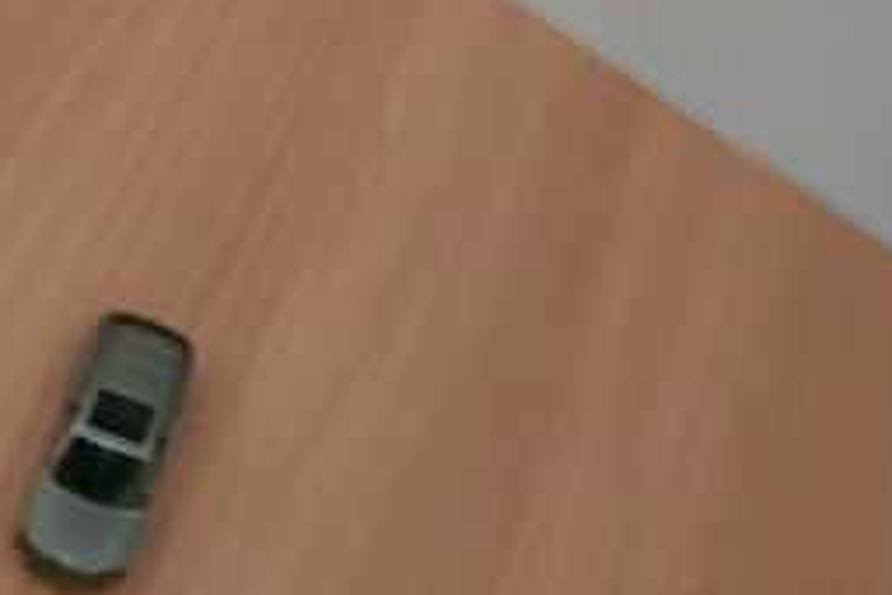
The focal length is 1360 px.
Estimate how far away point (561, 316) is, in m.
0.397
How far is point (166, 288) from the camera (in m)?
0.347
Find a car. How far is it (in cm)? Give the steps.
Position in the image: (85, 516)
Edges: (65, 578), (150, 322)
Span in pixels = √((150 − 65)² + (578 − 322)²) = 270 px
Physical span ≈ 6.3 cm
Depth = focal length × physical span / span in pixels = 1360 × 6.3 / 270 = 31.7 cm
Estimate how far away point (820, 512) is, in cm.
41.2
